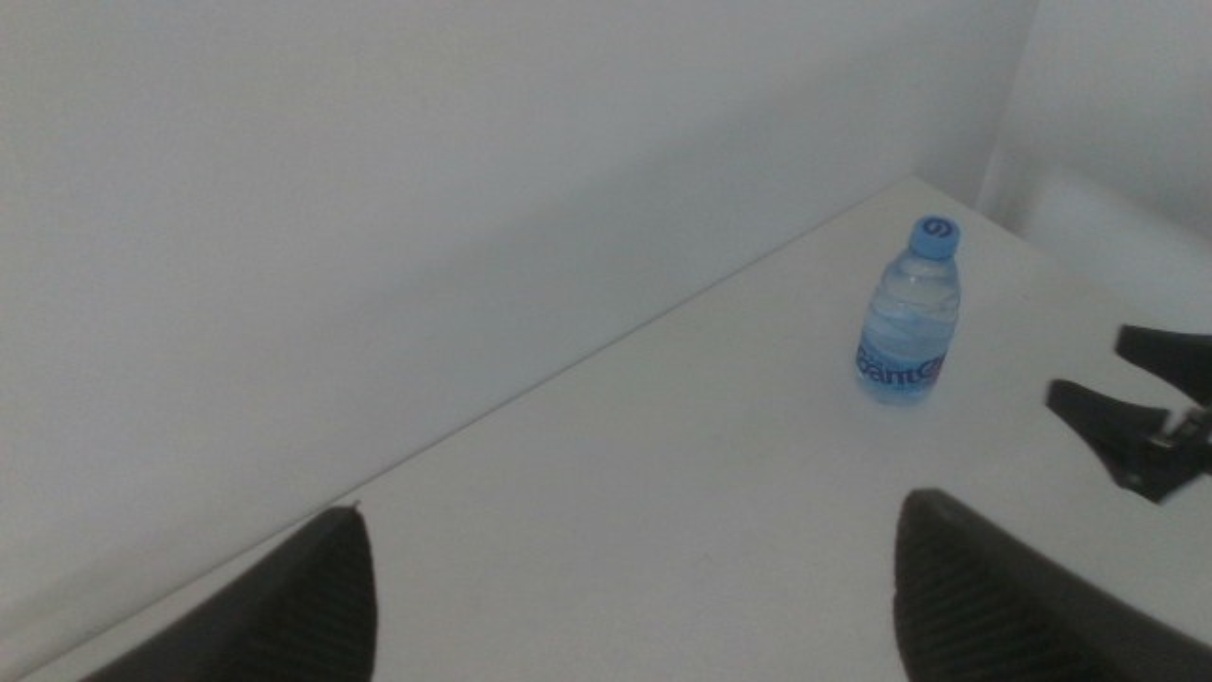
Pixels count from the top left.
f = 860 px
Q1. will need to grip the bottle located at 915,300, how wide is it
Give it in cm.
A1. 6.1 cm

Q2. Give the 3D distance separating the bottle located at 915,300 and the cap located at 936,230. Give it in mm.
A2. 51 mm

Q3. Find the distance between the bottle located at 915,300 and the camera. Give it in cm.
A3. 61.2 cm

